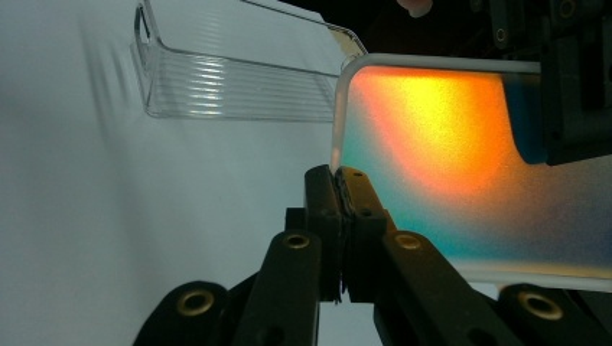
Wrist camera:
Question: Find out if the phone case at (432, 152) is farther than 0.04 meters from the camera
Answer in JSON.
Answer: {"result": true}

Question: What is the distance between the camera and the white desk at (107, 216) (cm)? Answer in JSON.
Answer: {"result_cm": 20.8}

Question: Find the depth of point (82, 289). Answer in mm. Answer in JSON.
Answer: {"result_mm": 180}

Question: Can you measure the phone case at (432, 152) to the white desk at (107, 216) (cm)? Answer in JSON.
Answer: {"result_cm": 20.7}

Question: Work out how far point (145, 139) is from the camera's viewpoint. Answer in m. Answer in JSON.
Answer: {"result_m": 0.255}

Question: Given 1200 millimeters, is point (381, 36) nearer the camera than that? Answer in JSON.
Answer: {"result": false}

